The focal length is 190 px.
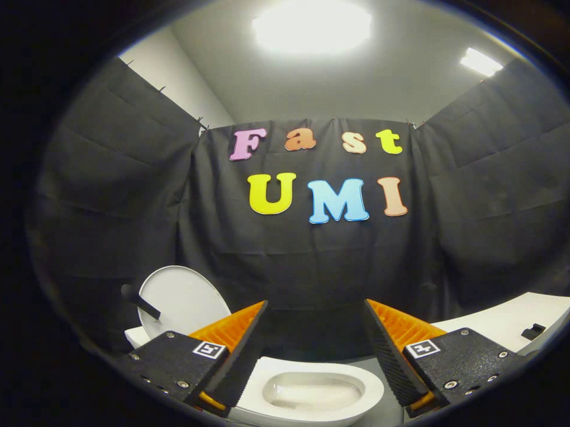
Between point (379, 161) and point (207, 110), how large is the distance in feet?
7.233

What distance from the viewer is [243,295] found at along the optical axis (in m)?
1.022

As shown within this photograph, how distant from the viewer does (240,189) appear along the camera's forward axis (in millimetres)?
1235

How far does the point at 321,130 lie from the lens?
1328mm

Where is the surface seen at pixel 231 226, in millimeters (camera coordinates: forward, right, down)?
(1155, -326, 89)

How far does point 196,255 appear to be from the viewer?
1123 mm

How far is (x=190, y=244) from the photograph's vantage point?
1.139 meters

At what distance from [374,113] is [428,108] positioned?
823 mm

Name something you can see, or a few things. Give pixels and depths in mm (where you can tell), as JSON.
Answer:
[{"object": "black cloth wall", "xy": [304, 267], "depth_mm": 1031}, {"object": "white ceramic toilet bowl", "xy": [316, 391]}, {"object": "white flat counter", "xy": [521, 320]}]

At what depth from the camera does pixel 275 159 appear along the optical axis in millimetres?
1283

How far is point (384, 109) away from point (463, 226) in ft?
7.291

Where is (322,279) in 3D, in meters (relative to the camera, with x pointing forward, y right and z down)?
(0.999, 0.193, 0.414)

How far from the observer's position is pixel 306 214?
112.3cm

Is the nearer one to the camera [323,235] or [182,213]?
[323,235]

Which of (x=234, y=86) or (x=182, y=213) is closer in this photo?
(x=182, y=213)

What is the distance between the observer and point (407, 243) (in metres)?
0.993

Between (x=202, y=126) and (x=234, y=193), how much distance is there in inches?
35.53

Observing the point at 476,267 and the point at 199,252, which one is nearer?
the point at 476,267
